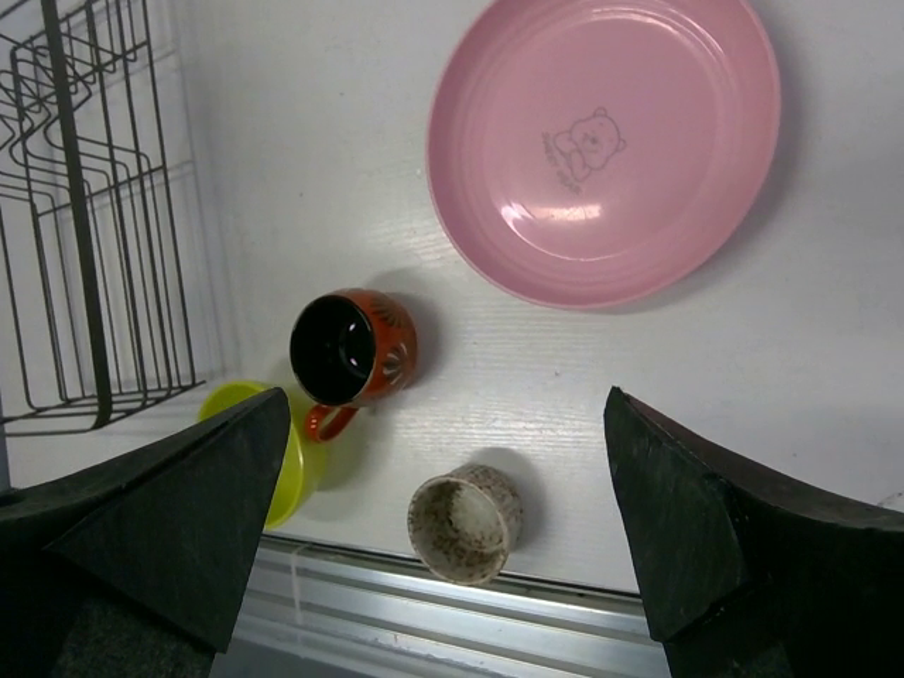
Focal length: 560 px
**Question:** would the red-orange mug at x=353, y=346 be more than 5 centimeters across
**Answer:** Yes

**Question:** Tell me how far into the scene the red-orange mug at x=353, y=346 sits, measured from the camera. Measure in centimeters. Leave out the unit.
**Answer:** 40.9

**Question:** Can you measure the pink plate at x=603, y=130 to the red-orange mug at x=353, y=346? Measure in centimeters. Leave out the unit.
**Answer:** 22.4

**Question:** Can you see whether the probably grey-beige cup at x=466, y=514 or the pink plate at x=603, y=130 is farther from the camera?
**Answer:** probably grey-beige cup

